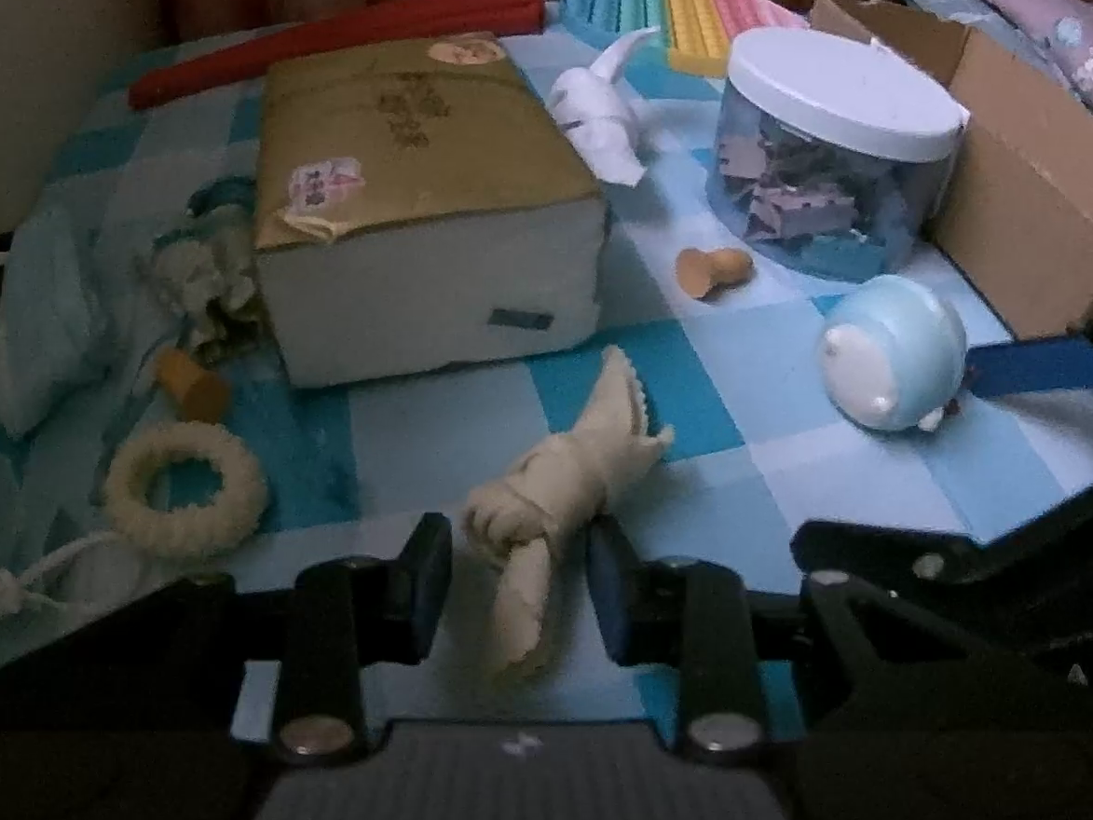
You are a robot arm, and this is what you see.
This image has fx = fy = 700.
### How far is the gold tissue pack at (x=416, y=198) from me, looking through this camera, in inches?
7 inches

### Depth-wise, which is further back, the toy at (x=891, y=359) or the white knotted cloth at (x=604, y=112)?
the white knotted cloth

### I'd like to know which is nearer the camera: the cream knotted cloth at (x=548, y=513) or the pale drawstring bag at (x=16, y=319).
the cream knotted cloth

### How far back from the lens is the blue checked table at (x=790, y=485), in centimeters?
18 centimeters

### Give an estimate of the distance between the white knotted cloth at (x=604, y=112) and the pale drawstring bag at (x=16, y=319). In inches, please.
9 inches

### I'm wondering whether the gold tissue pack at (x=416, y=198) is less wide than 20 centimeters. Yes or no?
yes

